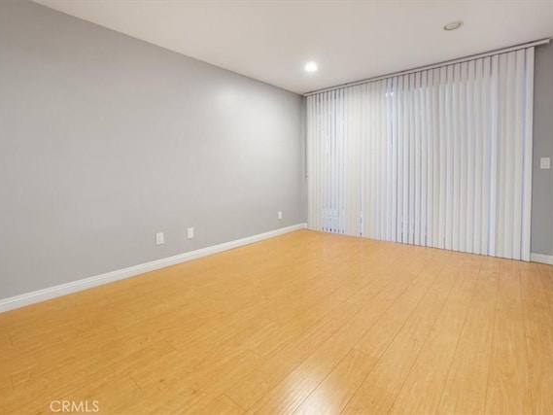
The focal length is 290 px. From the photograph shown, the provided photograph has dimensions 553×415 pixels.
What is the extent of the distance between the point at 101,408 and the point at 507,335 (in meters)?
2.44

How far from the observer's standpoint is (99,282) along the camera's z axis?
9.68ft

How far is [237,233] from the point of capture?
14.3ft

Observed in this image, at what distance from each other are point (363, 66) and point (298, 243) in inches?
105

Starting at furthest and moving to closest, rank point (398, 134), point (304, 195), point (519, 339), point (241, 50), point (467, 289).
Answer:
point (304, 195) → point (398, 134) → point (241, 50) → point (467, 289) → point (519, 339)

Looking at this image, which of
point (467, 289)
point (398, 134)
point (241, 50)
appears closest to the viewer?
point (467, 289)

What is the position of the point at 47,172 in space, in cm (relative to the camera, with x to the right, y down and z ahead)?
(-201, -31, 261)

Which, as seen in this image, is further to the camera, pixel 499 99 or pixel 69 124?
pixel 499 99

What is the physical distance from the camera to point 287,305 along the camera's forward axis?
2.44 m

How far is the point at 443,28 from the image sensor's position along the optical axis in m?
2.87

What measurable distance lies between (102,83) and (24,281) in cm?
193

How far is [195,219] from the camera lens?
3.79 m

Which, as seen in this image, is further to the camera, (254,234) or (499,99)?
(254,234)

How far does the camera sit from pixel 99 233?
2937mm

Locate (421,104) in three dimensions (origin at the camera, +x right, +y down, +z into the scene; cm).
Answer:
(202, -144, 400)

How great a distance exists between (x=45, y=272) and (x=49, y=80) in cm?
168

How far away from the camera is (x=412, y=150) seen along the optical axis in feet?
13.5

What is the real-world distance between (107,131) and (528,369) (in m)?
3.76

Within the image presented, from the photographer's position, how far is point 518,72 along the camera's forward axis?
10.8 feet

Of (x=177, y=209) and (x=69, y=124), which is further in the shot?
(x=177, y=209)

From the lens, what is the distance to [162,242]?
3.46 metres

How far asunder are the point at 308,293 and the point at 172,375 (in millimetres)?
1371

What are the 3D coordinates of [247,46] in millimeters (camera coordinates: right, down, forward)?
(-326, -1821, 3294)
